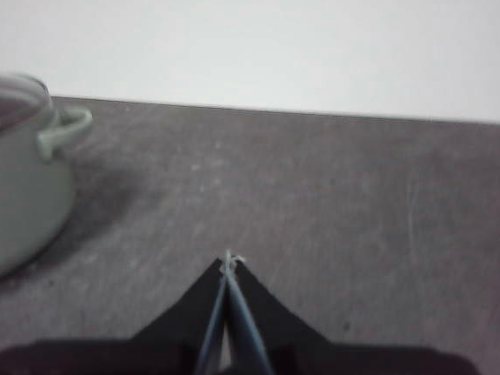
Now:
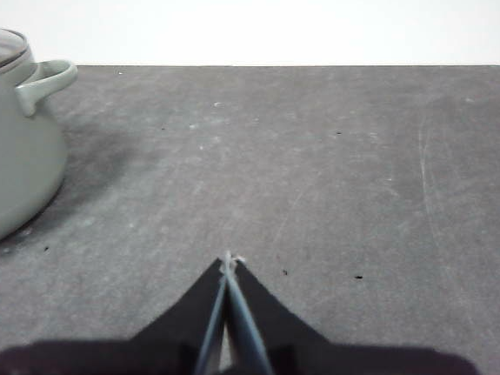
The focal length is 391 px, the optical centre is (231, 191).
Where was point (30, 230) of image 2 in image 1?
[37, 264]
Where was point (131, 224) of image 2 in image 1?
[133, 263]
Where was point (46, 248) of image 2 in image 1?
[51, 283]
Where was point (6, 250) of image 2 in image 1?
[13, 283]
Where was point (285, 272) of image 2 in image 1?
hidden
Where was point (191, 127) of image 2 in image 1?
[193, 168]
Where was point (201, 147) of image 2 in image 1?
[202, 188]
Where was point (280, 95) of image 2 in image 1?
[278, 140]
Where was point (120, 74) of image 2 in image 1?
[127, 111]
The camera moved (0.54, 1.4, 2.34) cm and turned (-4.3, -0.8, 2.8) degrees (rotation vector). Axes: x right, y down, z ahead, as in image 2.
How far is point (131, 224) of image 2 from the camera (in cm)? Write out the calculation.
Same point in image 1: (133, 263)
Lens distortion: small
Corrected for the turn = (133, 263) rotated by (4.3, 0.8, -2.8) degrees = (143, 237)
Parallax in y = 237 − 224 = 13 px
Pixels from centre = 237 − 191 = 46 px
Depth = (focal length × move down − pixels from centre × move ahead) ÷ parallax = (391 × 1.4 − 46 × 2.34) ÷ 13 = (547.4 − 107.64) ÷ 13 = 439.76 ÷ 13 = 33.8 cm
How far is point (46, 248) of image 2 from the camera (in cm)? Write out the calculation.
Same point in image 1: (51, 283)
Lens distortion: small
Corrected for the turn = (51, 283) rotated by (4.3, 0.8, -2.8) degrees = (64, 260)
Parallax in x = 64 − 46 = 18 px
Pixels from centre = 64 − 231 = -167 px
Depth = (focal length × move right − pixels from centre × move ahead) ÷ parallax = (391 × 0.54 − (-167) × 2.34) ÷ 18 = (211.14 − (-390.78)) ÷ 18 = 601.92 ÷ 18 = 33.4 cm
